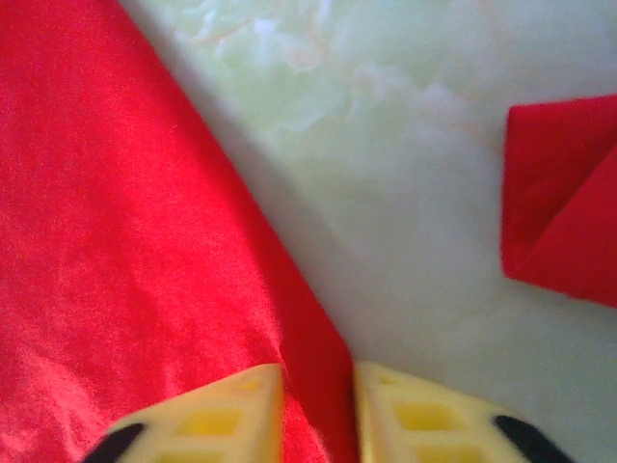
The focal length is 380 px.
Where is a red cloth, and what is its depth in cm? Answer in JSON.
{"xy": [560, 177], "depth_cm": 6.8}
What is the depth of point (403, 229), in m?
0.087
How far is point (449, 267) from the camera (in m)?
0.084
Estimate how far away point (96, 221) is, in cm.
12.7
